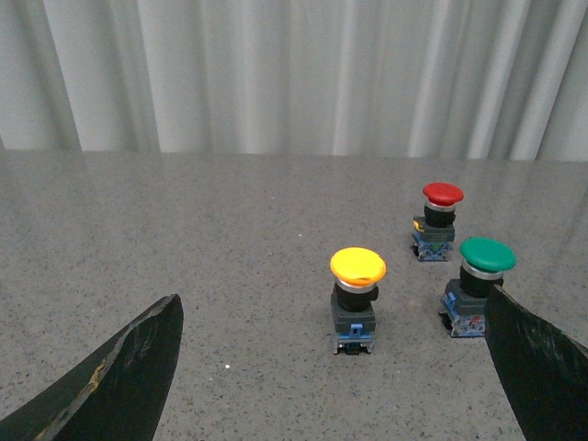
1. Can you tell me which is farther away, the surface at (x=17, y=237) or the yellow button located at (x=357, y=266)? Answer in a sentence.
Of the surface at (x=17, y=237) and the yellow button located at (x=357, y=266), the one with the larger depth is the surface at (x=17, y=237).
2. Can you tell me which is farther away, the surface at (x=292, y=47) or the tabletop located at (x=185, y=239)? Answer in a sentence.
Of the surface at (x=292, y=47) and the tabletop located at (x=185, y=239), the one with the larger depth is the surface at (x=292, y=47).
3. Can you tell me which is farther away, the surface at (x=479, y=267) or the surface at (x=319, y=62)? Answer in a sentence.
Of the surface at (x=479, y=267) and the surface at (x=319, y=62), the one with the larger depth is the surface at (x=319, y=62).
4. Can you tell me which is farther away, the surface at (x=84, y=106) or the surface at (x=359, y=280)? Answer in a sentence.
Of the surface at (x=84, y=106) and the surface at (x=359, y=280), the one with the larger depth is the surface at (x=84, y=106).
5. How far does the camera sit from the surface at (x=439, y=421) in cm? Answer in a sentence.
The surface at (x=439, y=421) has a depth from the camera of 23.0 centimetres.
